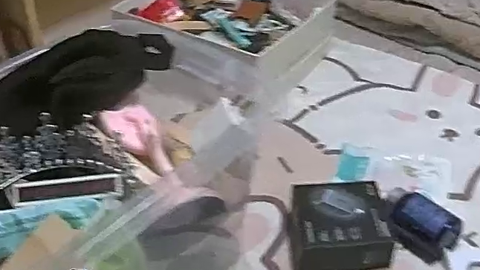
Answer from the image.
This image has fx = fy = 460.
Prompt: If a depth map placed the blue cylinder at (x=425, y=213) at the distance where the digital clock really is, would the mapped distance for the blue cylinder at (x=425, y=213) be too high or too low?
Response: too low

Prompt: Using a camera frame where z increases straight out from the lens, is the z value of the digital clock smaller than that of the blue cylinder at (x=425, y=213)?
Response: yes

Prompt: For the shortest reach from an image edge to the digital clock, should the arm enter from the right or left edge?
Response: left

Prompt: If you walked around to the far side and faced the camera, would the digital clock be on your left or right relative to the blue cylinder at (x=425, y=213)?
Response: right

